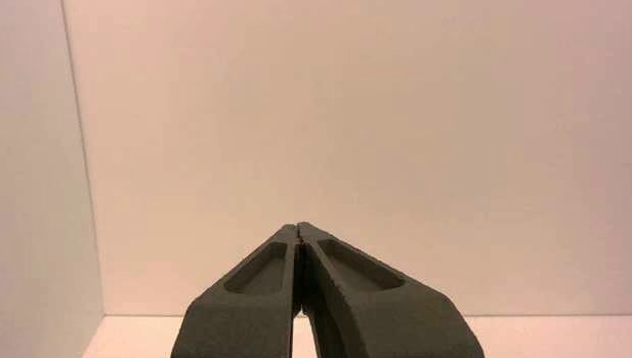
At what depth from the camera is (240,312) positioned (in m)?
0.08

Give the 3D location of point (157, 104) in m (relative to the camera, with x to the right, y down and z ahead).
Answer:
(-0.207, -0.098, 0.557)

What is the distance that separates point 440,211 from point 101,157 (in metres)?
0.48

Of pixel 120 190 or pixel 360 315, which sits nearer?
pixel 360 315

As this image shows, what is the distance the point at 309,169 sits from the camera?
2.005 ft

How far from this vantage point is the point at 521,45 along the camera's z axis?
1.927 feet

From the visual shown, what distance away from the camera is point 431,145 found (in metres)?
0.62

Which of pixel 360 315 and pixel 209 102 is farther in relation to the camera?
pixel 209 102

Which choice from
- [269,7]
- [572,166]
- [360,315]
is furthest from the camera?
[572,166]

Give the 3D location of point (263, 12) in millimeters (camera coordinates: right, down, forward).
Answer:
(-64, -204, 533)

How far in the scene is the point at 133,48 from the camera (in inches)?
20.88

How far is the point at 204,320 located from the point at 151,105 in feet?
1.74

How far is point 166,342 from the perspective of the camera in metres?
0.63

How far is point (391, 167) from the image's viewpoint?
0.62 meters

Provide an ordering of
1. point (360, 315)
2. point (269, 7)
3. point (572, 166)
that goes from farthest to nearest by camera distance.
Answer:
point (572, 166)
point (269, 7)
point (360, 315)

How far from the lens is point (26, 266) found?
0.48 metres

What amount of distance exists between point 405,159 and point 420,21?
0.591 ft

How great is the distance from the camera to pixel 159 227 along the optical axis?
0.62m

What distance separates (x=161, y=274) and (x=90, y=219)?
0.13 metres

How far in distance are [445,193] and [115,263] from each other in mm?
487

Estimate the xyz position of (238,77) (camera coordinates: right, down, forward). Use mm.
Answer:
(-100, -130, 558)

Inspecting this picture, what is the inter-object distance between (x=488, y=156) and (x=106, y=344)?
1.978 ft

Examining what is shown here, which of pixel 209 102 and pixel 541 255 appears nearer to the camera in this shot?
pixel 209 102
